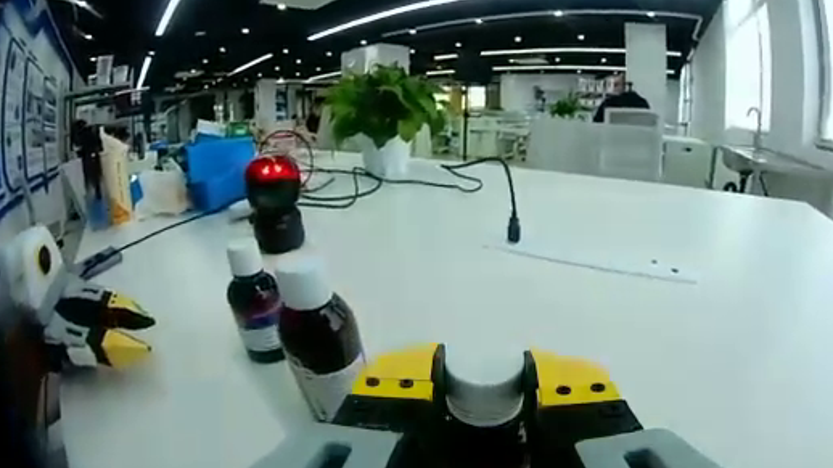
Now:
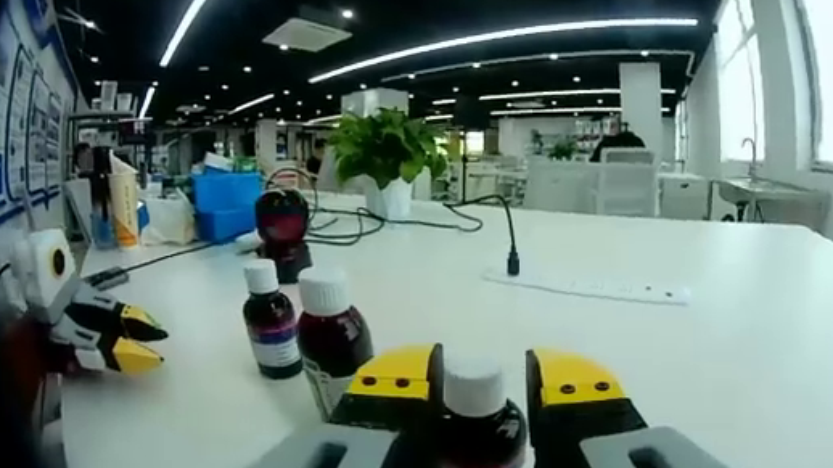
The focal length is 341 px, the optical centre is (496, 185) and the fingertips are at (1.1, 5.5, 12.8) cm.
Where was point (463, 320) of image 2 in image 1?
[462, 293]
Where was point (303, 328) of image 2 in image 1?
[284, 322]
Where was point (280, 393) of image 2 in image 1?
[267, 378]
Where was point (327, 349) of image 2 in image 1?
[309, 345]
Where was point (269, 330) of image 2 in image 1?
[254, 315]
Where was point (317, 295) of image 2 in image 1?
[297, 287]
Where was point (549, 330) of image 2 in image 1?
[550, 305]
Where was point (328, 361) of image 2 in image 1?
[311, 357]
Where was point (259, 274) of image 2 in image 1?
[242, 255]
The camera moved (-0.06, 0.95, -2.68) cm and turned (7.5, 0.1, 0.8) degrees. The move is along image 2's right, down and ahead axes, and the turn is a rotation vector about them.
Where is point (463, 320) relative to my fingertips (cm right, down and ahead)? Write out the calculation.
In image 1: (462, 293)
Lens distortion: too large to triangulate
Estimated depth ≈ 35.9 cm
Right of the camera ≈ -3.7 cm
Down from the camera ≈ 15.1 cm
From the fingertips = (right, down, depth) - fingertips = (-3.7, 15.1, 35.9) - (1.1, 5.5, 12.8) = (-4.8, 9.6, 23.1) cm
Would the fingertips close on that exact spot? no
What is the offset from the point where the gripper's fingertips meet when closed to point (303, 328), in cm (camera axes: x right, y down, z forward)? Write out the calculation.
In image 1: (284, 322)
Lens distortion: large, but it has little effect on this depth
Corrected for the turn = (284, 322) rotated by (-7.5, -0.1, -0.8) degrees = (272, 381)
Disparity in y = 381 - 328 = 53 px
Pixels from centre = 381 - 185 = 196 px
Depth = (focal length × move down - pixels from centre × move ahead) / disparity = (341 × 0.95 - 196 × (-2.68)) / 53 = (323.95 - (-525.28)) / 53 = 849.23 / 53 = 16.0 cm
Right of the camera ≈ -11.1 cm
Down from the camera ≈ 8.2 cm
From the fingertips = (right, down, depth) - fingertips = (-11.1, 8.2, 16.0) - (1.1, 5.5, 12.8) = (-12.2, 2.7, 3.2) cm
Would the fingertips close on that exact spot? no
